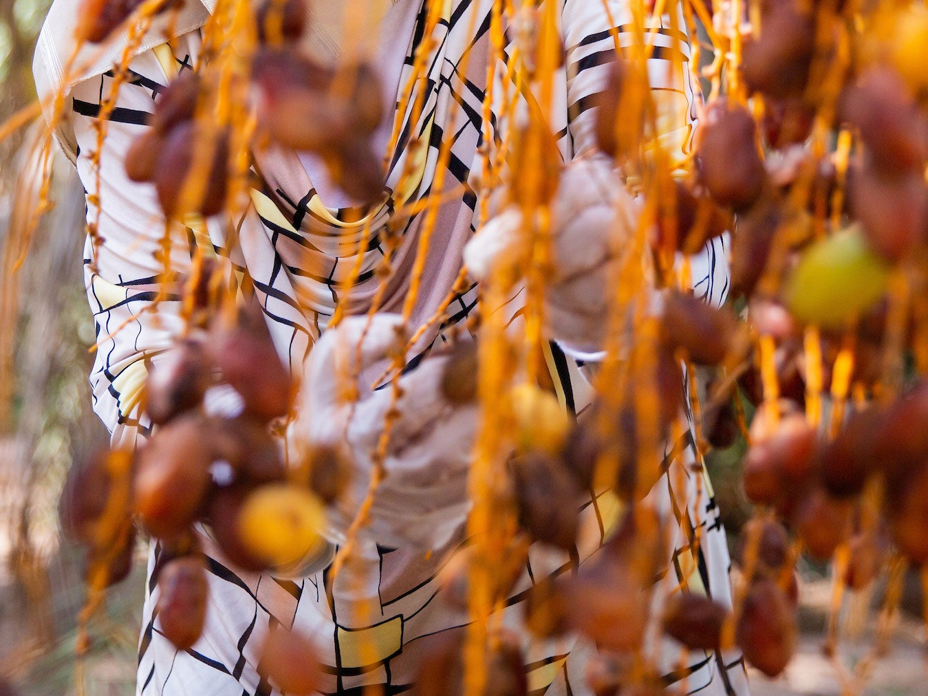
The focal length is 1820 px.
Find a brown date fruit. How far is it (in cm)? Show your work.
Pixel: (172, 477)
Endpoints: (159, 538), (185, 416)
Apparent size = sqrt((185 - 159)^2 + (538 - 416)^2) = 125 px
True size ≈ 3.9 cm
Distance from the camera = focal length * true size / apparent size = 1820 * 3.9 / 125 = 56.8 cm
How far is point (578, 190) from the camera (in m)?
0.732
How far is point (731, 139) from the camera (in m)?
0.622
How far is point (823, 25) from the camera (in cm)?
57.3
